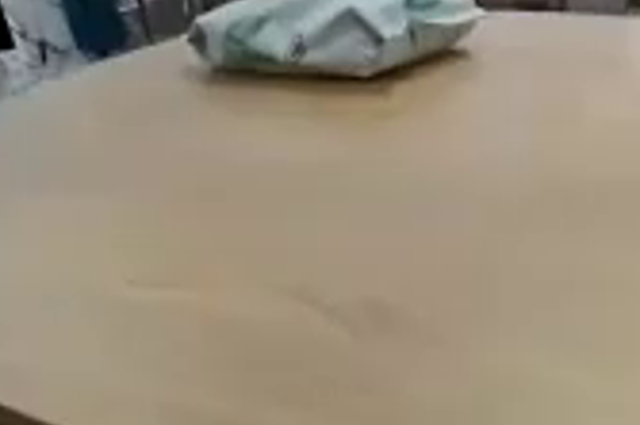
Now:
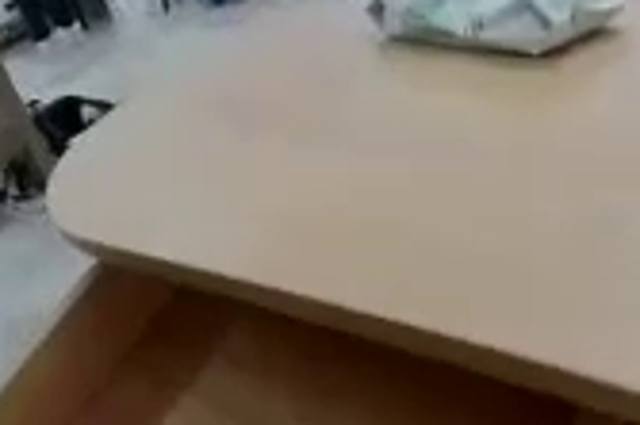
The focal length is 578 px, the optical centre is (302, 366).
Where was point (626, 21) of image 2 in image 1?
[478, 41]
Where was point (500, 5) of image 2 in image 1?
[324, 22]
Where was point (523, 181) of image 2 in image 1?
[325, 225]
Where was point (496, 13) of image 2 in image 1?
[319, 31]
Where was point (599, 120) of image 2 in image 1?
[436, 146]
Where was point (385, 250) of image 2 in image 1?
[123, 328]
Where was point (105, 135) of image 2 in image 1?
out of view
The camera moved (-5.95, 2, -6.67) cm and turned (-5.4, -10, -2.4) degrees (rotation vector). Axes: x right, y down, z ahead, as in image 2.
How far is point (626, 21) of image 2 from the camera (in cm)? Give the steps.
In image 1: (478, 41)
Lens distortion: too large to triangulate
Depth by eye ≈ 39.1 cm
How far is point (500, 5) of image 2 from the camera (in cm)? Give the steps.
In image 1: (324, 22)
Lens distortion: too large to triangulate
Depth by eye ≈ 35.0 cm
